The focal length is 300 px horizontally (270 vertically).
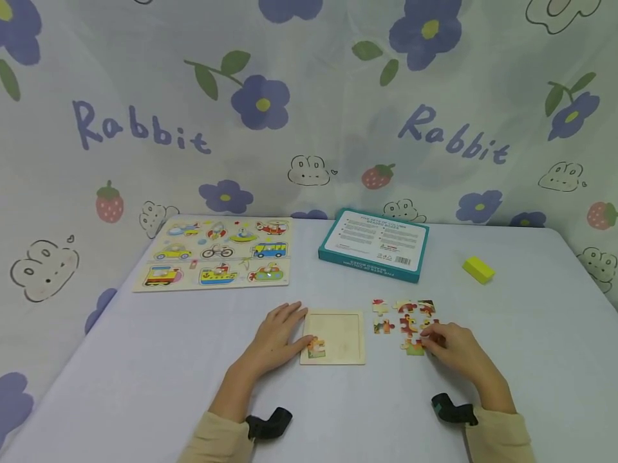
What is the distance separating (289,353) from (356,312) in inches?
5.84

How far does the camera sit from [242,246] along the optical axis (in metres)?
0.701

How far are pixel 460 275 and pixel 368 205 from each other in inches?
10.94

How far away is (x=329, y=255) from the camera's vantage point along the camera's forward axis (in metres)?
0.643

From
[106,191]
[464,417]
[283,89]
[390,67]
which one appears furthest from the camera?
[106,191]

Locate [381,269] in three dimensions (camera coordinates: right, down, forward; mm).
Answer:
(152, 90, 613)

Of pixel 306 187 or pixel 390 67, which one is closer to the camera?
pixel 390 67

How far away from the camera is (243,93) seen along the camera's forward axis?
54.7 centimetres

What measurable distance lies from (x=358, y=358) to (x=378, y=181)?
41.2cm

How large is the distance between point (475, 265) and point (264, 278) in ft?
1.452

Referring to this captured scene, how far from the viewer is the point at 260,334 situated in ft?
1.669

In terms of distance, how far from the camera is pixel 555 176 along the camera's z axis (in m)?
0.650

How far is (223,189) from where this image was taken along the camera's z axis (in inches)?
28.55

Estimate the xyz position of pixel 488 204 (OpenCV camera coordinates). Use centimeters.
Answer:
(44.7, -7.6, 68.7)

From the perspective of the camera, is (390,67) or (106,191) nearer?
(390,67)

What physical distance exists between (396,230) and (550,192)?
426 millimetres

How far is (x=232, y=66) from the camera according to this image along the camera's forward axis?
1.696 feet

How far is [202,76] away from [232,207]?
1.079 ft

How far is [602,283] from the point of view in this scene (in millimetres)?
597

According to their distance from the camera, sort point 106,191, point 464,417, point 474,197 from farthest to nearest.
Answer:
point 474,197
point 106,191
point 464,417

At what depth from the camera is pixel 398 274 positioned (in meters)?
0.603

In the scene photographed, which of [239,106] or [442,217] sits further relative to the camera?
[442,217]

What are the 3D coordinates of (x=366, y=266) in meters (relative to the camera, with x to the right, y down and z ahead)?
(0.122, 0.083, 0.623)
